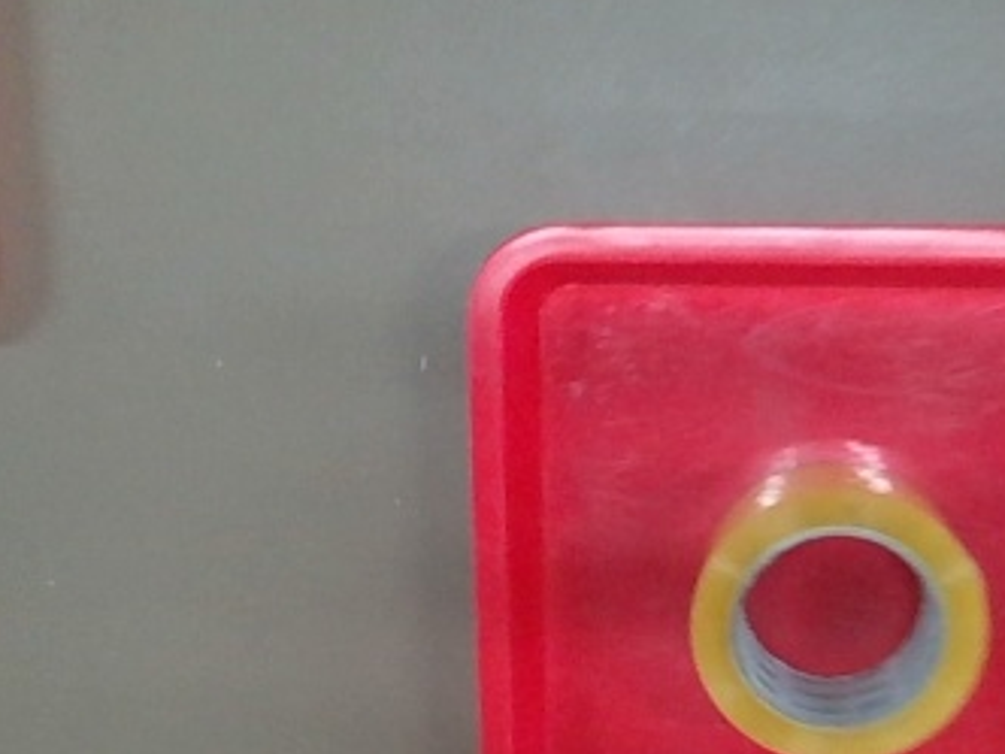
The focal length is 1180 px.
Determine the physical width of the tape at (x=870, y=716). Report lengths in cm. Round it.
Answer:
~12 centimetres
